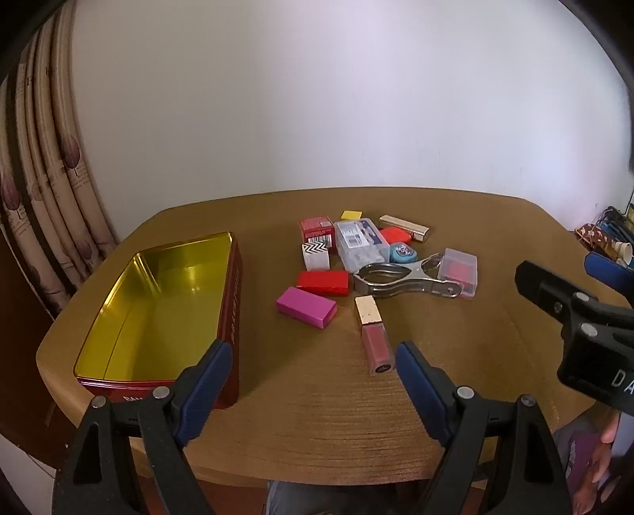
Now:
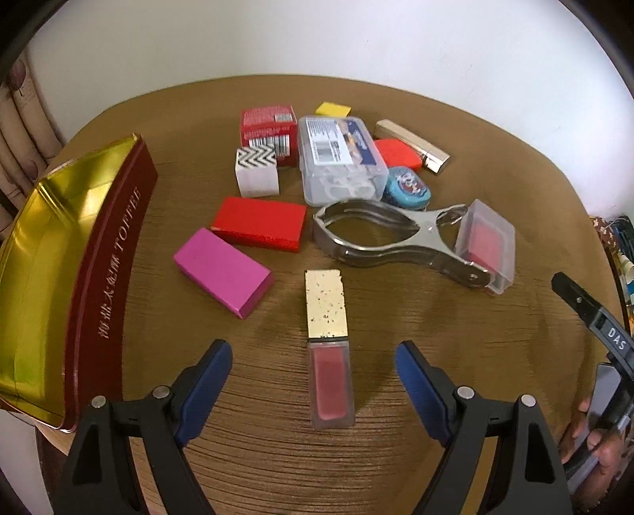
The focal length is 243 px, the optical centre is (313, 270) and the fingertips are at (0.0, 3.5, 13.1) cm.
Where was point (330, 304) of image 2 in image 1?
[370, 309]
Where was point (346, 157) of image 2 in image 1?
[365, 242]
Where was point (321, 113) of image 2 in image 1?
[345, 218]
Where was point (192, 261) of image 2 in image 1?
[288, 301]
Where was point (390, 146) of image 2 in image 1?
[390, 231]
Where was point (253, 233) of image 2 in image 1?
[321, 286]
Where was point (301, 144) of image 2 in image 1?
[338, 238]
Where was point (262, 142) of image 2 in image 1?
[316, 239]
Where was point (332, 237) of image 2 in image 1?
[365, 282]
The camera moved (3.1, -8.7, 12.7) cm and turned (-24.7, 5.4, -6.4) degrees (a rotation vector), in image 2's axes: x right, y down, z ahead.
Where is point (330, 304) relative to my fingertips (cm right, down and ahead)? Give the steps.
Same point in image 1: (370, 309)
Lens distortion: small
Without the rotation = (370, 309) rotated by (24.7, -5.4, 6.4) degrees = (348, 208)
Parallax in y = 208 - 304 = -96 px
Pixels from centre = 208 - 270 = -62 px
Depth = (focal length × move down - pixels from centre × move ahead) / parallax = (243 × (-8.7) - (-62) × 12.7) / (-96) = (-2114.1 - (-787.4)) / (-96) = -1326.7 / (-96) = 13.8 cm
Right of the camera = (x - centre x) × depth / focal length = (330 - 313) × 13.8 / 243 = 1.0 cm
Down from the camera = (y - centre y) × depth / focal length = (304 - 270) × 13.8 / 243 = 1.9 cm
From the fingertips = (right, down, depth) - fingertips = (1.0, 1.9, 13.8) - (0.0, 3.5, 13.1) = (1.0, -1.6, 0.7) cm
Between the fingers? maybe
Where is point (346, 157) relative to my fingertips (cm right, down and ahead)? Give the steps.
Same point in image 1: (365, 242)
Lens distortion: too large to triangulate
Depth by eye ≈ 17.7 cm
Right of the camera ≈ 2.6 cm
Down from the camera ≈ -9.0 cm
From the fingertips = (right, down, depth) - fingertips = (2.6, -9.0, 17.7) - (0.0, 3.5, 13.1) = (2.6, -12.5, 4.6) cm
Between the fingers? no
